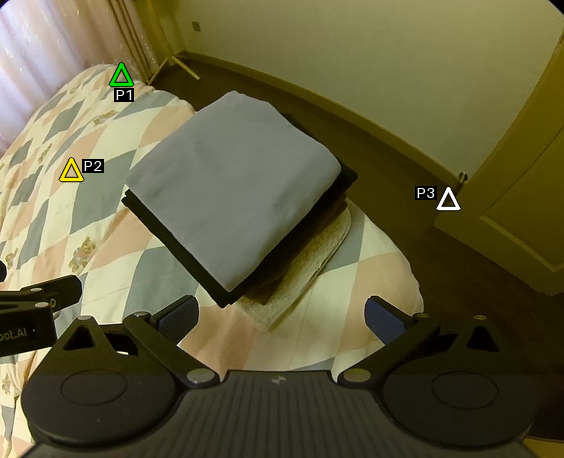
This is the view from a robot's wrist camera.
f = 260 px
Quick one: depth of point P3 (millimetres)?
1088 millimetres.
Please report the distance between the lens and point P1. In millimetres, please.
691 millimetres, roughly.
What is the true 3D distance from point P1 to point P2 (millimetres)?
504 millimetres or so.
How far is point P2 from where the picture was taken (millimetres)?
Roughly 457 millimetres from the viewpoint.
